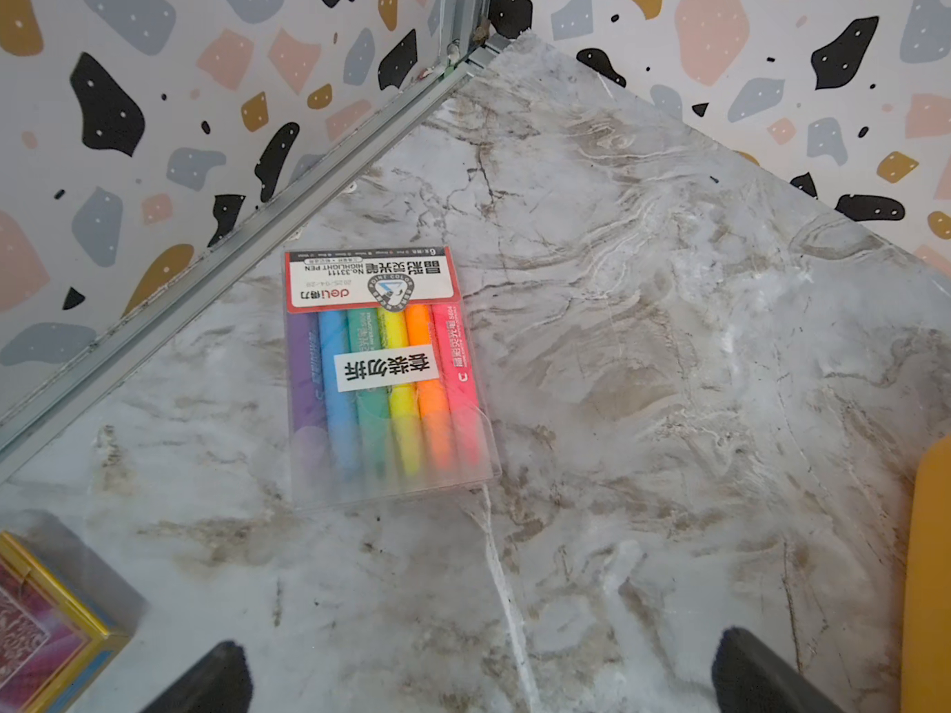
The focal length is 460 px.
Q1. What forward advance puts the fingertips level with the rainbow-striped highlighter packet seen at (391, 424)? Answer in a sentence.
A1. The remaining forward travel before the fingers are even with the rainbow-striped highlighter packet seen at (391, 424) is 130 millimeters.

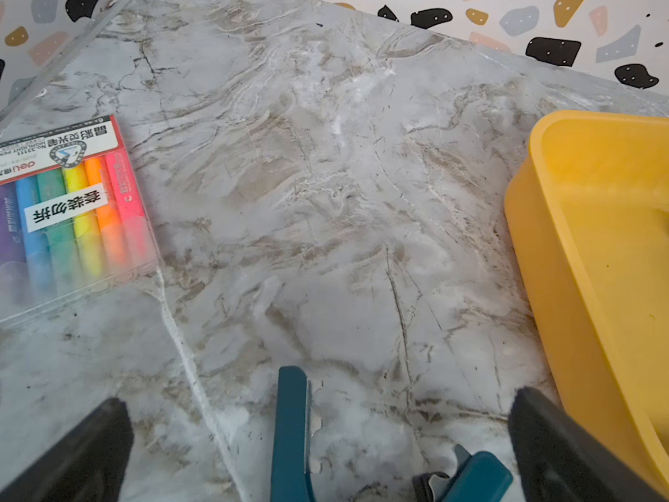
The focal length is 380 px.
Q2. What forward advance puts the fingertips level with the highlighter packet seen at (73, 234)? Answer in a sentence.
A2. The remaining forward travel before the fingers are even with the highlighter packet seen at (73, 234) is 150 millimeters.

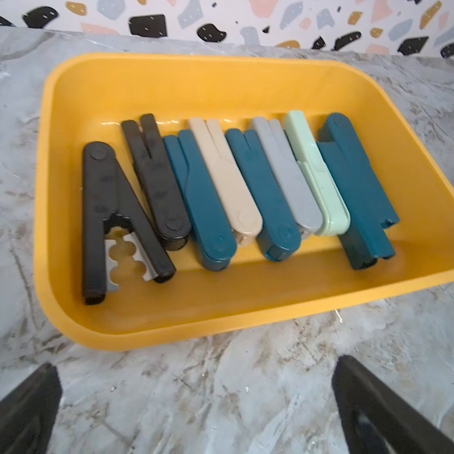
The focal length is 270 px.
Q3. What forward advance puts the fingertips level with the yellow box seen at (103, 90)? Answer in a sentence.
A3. The remaining forward travel before the fingers are even with the yellow box seen at (103, 90) is 229 millimeters.

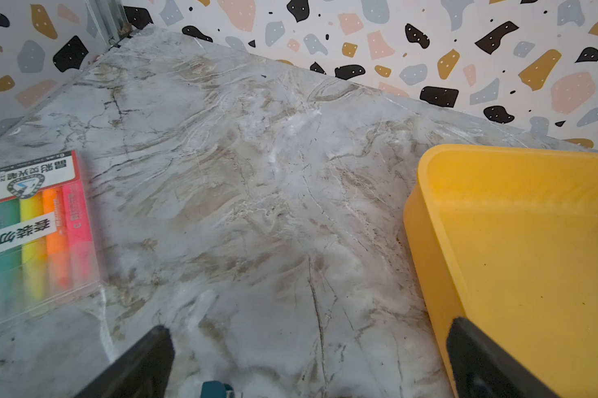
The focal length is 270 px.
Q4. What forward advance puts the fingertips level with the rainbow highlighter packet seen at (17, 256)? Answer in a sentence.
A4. The remaining forward travel before the fingers are even with the rainbow highlighter packet seen at (17, 256) is 93 millimeters.

